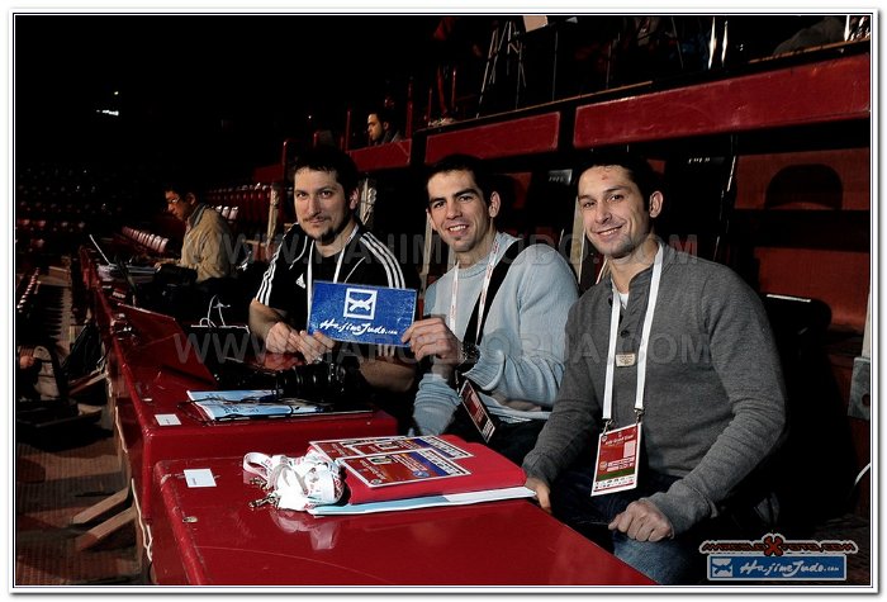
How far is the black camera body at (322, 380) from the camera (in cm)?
127.7
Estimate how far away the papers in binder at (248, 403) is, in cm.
125.1
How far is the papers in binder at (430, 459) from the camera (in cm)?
89.2
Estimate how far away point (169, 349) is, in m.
1.515
